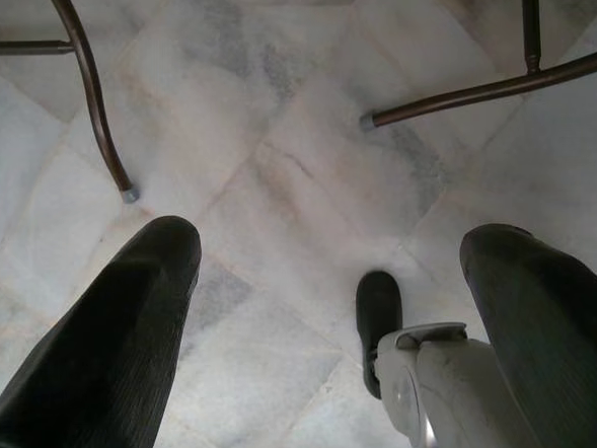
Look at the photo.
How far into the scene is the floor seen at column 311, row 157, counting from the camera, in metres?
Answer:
0.648 m from the camera.
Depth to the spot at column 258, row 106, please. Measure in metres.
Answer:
The camera is 0.653 m from the spot at column 258, row 106.
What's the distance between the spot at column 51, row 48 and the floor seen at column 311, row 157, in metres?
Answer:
They're about 0.388 m apart.
